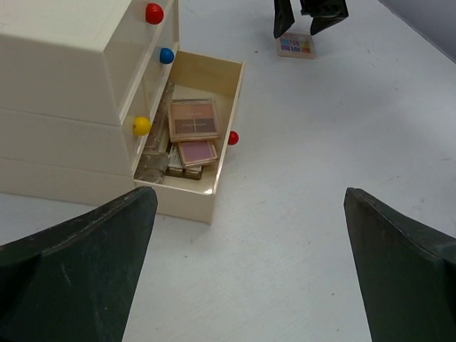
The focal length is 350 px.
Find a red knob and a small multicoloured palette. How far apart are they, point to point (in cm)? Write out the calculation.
Red knob: at (154, 12), depth ≈ 32.6 cm
Small multicoloured palette: at (294, 45), depth ≈ 66.2 cm
Gap across the image ≈ 18.1 cm
Depth gap = 66.2 - 32.6 = 33.6 cm
Distance = sqrt(gap across the image^2 + depth gap^2) = sqrt(18.1^2 + 33.6^2) = 38.2 cm
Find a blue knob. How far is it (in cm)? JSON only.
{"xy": [166, 54], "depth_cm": 41.1}
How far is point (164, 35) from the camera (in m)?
0.41
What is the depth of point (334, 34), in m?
0.71
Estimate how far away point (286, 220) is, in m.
0.45
